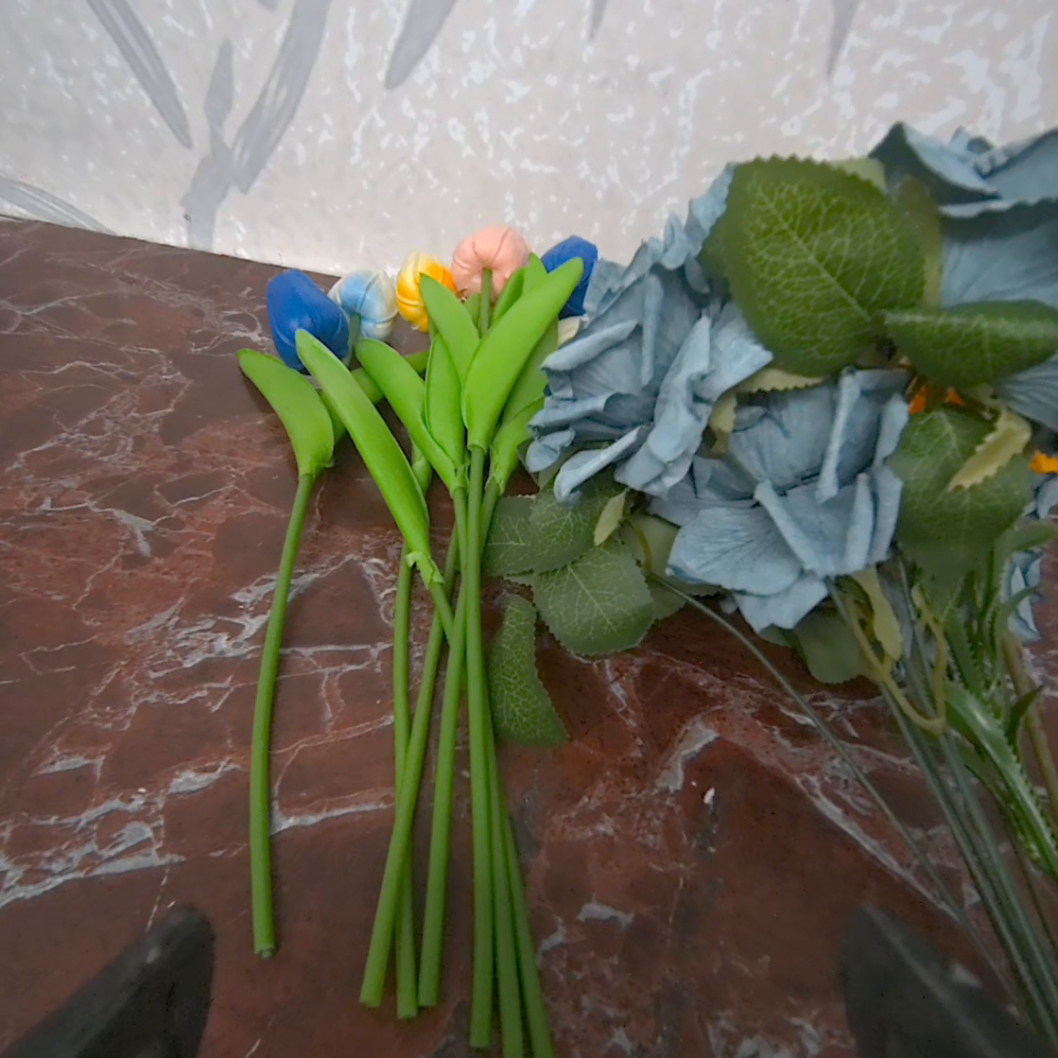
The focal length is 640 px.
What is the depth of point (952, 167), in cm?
14.5
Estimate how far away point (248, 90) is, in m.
0.38
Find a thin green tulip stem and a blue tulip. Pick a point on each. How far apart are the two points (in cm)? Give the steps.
Thin green tulip stem: pixel (301, 502), depth ≈ 24.0 cm
Blue tulip: pixel (301, 309), depth ≈ 27.9 cm
Difference across the image ≈ 8.4 cm
Depth difference = 27.9 - 24.0 = 3.9 cm
Straight-line distance = sqrt(difference across the image^2 + depth difference^2) = sqrt(8.4^2 + 3.9^2) = 9.3 cm
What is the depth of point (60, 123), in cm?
39.9
